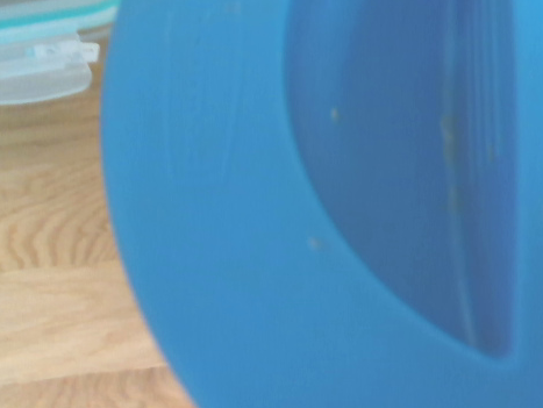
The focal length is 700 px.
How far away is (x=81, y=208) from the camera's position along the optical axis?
34.4 cm

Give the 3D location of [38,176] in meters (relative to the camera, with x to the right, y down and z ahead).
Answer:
(-0.112, -0.014, 0.349)

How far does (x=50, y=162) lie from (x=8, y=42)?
7.2 cm

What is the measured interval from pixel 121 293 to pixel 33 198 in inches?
2.54

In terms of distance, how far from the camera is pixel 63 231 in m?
0.341

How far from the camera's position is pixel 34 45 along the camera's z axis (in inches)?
11.81

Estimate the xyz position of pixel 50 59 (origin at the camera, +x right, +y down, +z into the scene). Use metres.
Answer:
(-0.094, -0.062, 0.306)

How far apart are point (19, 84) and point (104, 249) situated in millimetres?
84

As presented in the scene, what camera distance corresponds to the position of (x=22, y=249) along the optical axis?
34.0cm

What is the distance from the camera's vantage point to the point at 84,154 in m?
0.350

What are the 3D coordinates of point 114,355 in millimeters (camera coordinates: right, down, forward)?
(-71, 68, 325)

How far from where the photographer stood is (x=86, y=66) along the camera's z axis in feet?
1.044

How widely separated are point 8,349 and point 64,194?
7.5 cm

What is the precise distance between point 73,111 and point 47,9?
0.074 m

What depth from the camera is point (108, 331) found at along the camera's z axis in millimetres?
328

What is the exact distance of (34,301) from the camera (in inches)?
13.14

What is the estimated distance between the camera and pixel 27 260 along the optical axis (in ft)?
1.111

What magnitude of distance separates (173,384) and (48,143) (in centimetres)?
13.2
